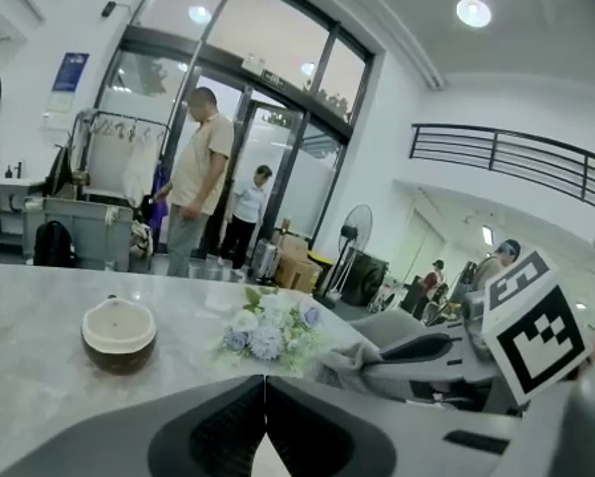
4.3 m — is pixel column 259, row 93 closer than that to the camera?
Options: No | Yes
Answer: Yes
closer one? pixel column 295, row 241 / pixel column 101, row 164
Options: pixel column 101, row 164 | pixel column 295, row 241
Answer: pixel column 101, row 164
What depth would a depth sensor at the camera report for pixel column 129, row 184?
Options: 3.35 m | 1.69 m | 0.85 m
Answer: 1.69 m
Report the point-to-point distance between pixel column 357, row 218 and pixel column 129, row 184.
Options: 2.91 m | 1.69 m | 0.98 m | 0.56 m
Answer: 2.91 m
